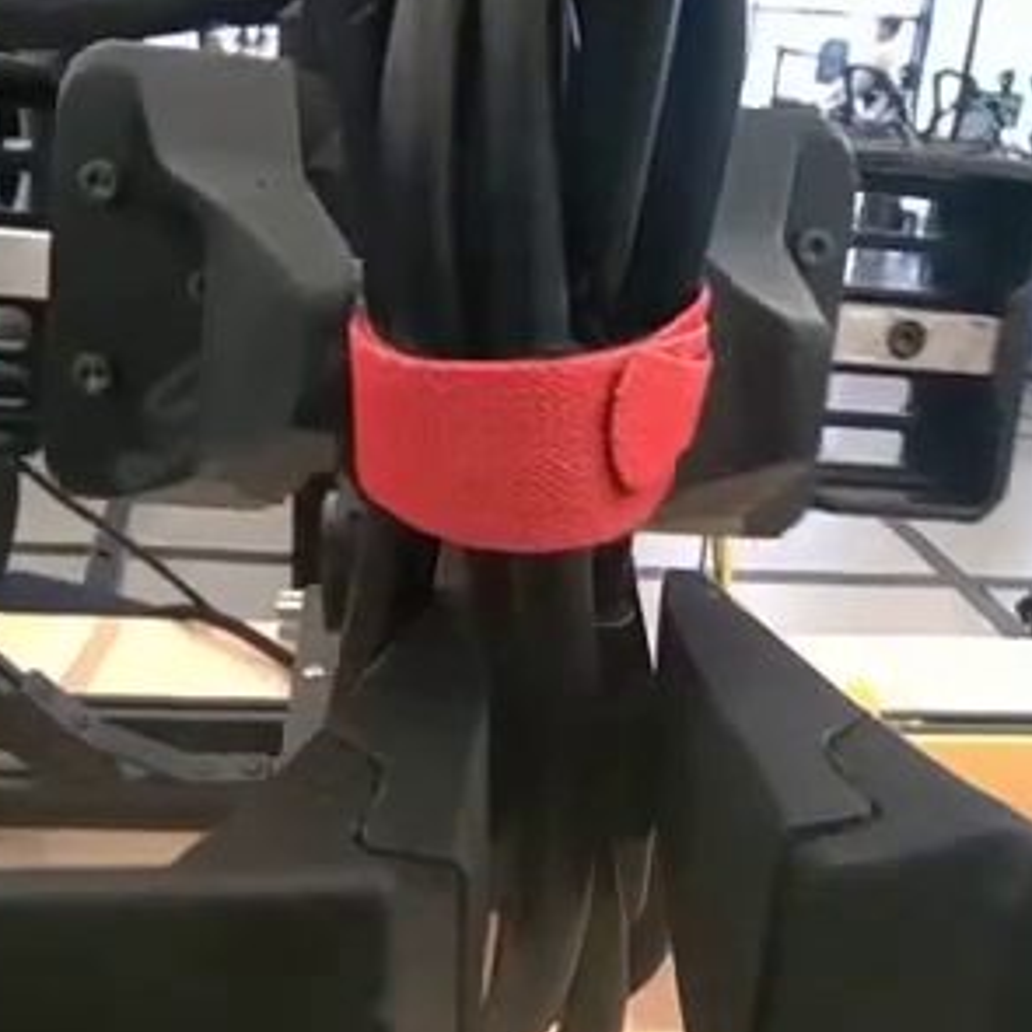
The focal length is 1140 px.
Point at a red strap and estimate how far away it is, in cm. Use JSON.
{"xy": [516, 449], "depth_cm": 8.4}
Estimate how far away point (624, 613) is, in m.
0.094
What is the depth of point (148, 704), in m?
0.533
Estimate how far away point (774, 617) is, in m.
2.535
